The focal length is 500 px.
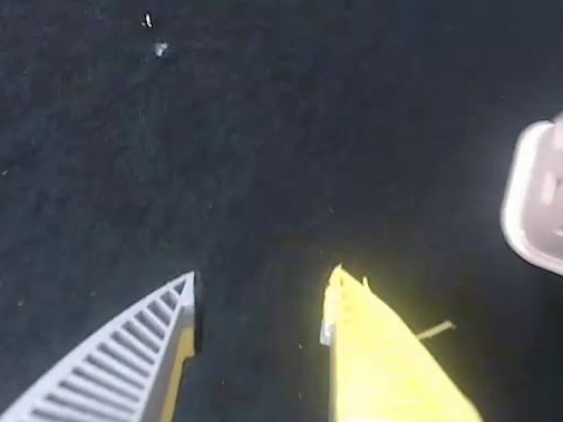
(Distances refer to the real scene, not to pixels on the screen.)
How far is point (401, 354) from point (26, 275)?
0.584 ft

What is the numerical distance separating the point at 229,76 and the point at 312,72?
0.141ft

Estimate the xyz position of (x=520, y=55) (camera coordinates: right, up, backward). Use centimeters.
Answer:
(12.8, 8.4, -27.7)

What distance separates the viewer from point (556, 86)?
0.902ft

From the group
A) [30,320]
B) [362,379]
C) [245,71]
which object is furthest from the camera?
[245,71]

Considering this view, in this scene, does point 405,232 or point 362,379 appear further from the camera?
point 405,232

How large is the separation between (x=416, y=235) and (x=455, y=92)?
3.16 inches

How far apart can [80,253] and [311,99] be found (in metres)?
0.133

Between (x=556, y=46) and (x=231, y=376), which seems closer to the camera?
(x=231, y=376)

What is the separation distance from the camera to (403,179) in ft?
0.825

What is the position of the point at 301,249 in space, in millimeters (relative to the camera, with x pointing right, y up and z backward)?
(9, -18, -237)

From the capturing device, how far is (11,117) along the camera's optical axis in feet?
0.764

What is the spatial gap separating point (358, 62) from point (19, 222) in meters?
0.182

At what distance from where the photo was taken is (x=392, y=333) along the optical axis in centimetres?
10.8

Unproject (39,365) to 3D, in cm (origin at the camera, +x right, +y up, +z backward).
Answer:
(-10.1, -6.5, -20.8)

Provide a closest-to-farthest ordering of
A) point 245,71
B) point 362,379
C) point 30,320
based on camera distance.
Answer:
point 362,379, point 30,320, point 245,71

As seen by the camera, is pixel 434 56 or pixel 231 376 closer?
pixel 231 376

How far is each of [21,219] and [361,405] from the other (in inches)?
7.47

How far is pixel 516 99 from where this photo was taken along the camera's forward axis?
0.270 metres

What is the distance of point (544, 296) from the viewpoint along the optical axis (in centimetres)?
24.6

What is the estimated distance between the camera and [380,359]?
0.327ft

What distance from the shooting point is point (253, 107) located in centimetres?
25.1

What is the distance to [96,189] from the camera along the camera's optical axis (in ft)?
0.755
